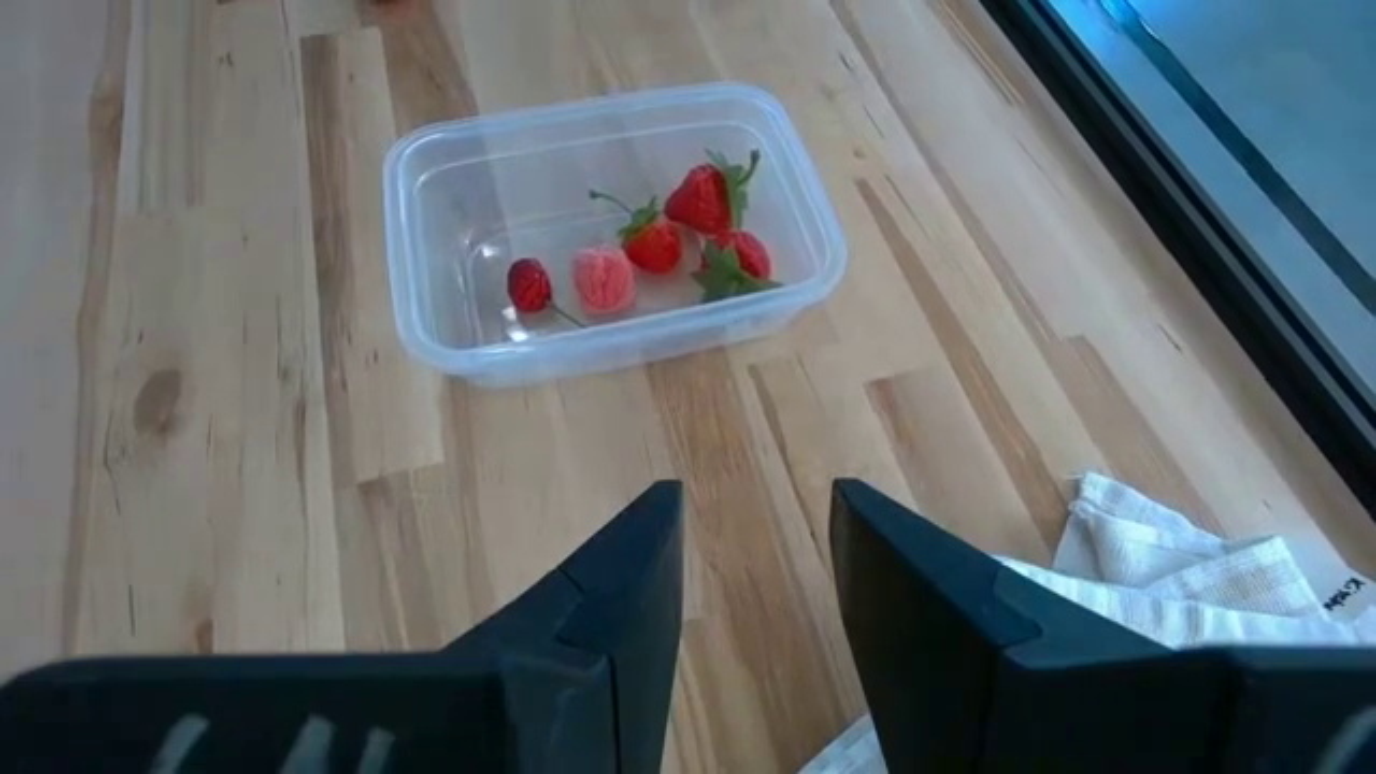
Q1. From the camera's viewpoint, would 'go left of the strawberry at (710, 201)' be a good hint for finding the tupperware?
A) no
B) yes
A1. B)

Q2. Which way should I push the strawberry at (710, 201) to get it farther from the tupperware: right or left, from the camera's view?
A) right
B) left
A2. A)

